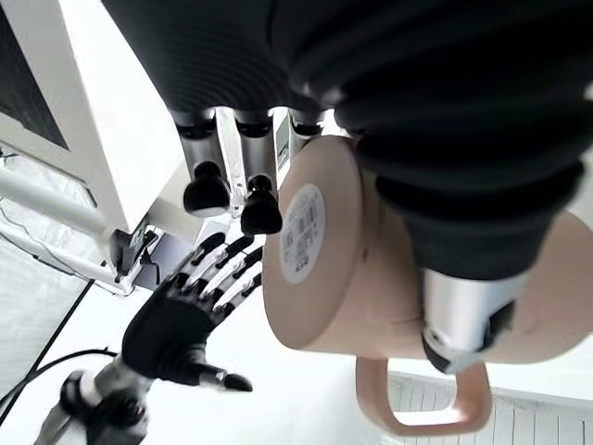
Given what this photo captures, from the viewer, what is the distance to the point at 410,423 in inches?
5.96

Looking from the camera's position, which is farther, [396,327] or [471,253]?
[396,327]

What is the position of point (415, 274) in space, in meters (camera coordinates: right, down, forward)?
(0.042, 0.013, 0.108)

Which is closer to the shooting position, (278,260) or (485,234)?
(485,234)

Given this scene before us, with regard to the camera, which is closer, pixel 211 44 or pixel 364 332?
pixel 211 44

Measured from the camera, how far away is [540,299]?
120 mm

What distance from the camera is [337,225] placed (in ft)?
0.357

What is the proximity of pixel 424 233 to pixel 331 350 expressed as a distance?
0.076m

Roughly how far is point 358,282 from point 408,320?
2.4 centimetres

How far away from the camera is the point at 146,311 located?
299 mm

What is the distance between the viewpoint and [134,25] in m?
0.067

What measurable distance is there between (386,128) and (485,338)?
7.8 centimetres

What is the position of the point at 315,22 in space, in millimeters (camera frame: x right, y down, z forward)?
(2, -41, 55)

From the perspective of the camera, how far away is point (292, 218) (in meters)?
0.132

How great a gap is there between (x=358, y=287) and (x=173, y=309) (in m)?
0.254

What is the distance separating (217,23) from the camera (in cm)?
6.2

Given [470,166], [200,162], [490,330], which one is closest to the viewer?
[470,166]

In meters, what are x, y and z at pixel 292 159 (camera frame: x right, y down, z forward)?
(-0.005, -0.038, 0.141)

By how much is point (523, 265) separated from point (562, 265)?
57mm

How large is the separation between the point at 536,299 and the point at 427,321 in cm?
5.4

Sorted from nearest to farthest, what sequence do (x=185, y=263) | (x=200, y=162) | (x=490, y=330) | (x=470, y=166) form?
(x=470, y=166), (x=490, y=330), (x=200, y=162), (x=185, y=263)

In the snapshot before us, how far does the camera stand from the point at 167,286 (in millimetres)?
301

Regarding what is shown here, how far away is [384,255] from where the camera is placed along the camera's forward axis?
0.104 meters
